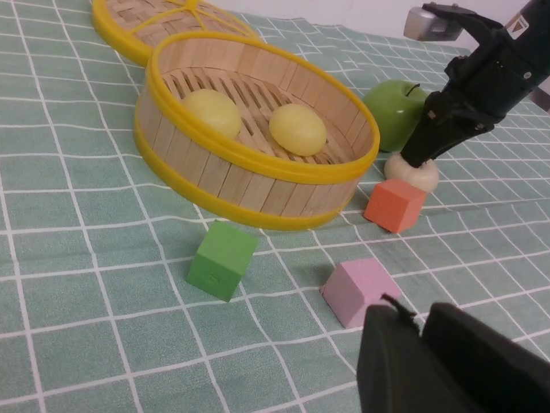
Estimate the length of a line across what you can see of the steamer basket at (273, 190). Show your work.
Real size ≈ 19.6 cm
Opposite edges: (143, 88), (360, 178)
Size in the image = sqrt((360 - 143)^2 + (178 - 88)^2) = 235 px
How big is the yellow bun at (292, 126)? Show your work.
Real size ≈ 5.6 cm
Opposite edges: (271, 116), (325, 143)
Size in the image = sqrt((325 - 271)^2 + (143 - 116)^2) = 60 px
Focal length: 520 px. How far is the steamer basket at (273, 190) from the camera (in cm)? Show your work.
Distance = focal length * real size / size in the image = 520 * 19.6 / 235 = 43.4 cm
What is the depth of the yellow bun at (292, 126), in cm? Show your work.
Distance = focal length * real size / size in the image = 520 * 5.6 / 60 = 48.5 cm
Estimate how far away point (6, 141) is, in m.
0.397
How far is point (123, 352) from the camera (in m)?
0.297
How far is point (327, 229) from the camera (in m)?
0.452
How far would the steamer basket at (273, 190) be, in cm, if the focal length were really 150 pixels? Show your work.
Distance = focal length * real size / size in the image = 150 * 19.6 / 235 = 12.5 cm
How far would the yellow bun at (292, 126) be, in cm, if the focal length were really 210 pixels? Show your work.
Distance = focal length * real size / size in the image = 210 * 5.6 / 60 = 19.6 cm
